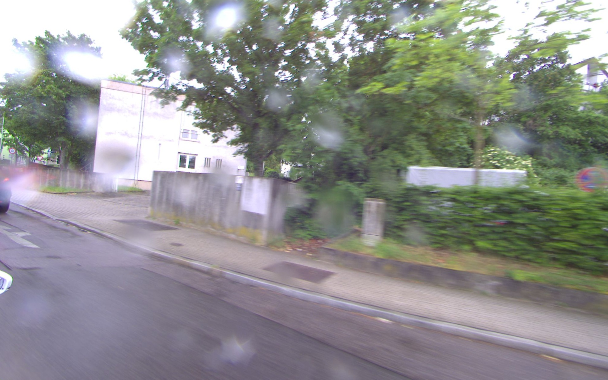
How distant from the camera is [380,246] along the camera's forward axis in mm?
7081

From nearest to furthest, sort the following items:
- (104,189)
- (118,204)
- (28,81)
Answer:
1. (118,204)
2. (104,189)
3. (28,81)

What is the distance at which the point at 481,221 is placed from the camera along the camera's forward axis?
699 cm

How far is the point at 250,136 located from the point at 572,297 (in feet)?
38.5

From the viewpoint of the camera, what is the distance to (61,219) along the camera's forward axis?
1025cm

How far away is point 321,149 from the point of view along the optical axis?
9041mm

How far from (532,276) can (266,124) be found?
836 centimetres

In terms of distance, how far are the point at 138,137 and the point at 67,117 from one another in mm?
5353

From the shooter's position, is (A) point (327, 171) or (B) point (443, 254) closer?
(B) point (443, 254)

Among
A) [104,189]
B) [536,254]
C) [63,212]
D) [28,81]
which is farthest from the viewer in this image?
[28,81]

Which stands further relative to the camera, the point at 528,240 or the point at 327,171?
the point at 327,171

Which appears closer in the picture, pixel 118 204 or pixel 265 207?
pixel 265 207

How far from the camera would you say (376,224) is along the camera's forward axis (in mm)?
7668

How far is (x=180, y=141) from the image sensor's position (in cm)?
2815

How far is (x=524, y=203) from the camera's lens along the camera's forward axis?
21.3ft

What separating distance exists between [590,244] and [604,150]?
34.0 metres

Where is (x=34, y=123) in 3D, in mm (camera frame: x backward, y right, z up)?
(-26314, -22839, 6045)

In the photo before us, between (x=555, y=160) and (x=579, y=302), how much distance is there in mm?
27488

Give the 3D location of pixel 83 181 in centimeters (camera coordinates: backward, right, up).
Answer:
(-1992, -1414, 102)

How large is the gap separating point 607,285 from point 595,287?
0.36 m

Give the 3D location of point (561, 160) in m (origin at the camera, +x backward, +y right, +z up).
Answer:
(-27.32, 22.44, 3.17)

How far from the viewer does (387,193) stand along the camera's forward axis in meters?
7.86

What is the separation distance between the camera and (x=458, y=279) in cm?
608
